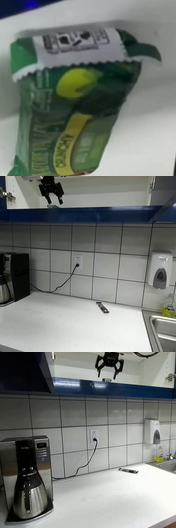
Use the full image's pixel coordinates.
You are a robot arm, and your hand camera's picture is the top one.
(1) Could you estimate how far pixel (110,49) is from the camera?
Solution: It's about 5.7 inches away.
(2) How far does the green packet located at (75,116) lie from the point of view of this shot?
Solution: 6.3 inches or so.
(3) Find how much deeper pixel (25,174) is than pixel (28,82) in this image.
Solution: I'd say 2.8 inches.
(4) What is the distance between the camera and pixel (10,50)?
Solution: Close to 5.8 inches.
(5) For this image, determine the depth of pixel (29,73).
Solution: I'd estimate 5.5 inches.
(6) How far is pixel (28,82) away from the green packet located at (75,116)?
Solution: It's about 1.0 inches.
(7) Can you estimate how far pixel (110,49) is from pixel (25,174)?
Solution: I'd say 3.9 inches.
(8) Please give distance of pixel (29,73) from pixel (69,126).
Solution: That's roughly 1.4 inches.
